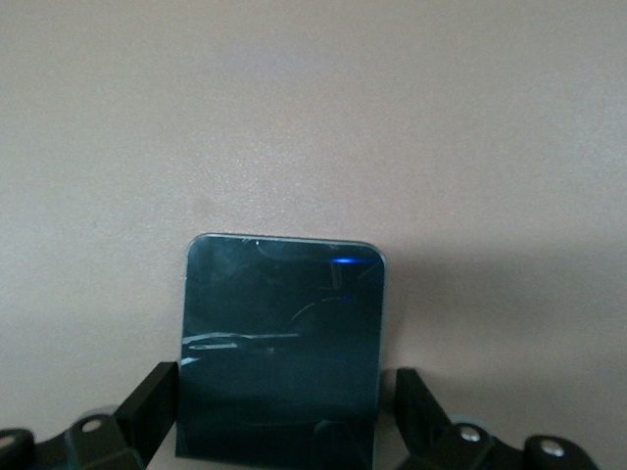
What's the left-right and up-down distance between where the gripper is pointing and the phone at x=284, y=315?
Left: 1 mm and up: 34 mm.
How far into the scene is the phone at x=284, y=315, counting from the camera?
138 mm.
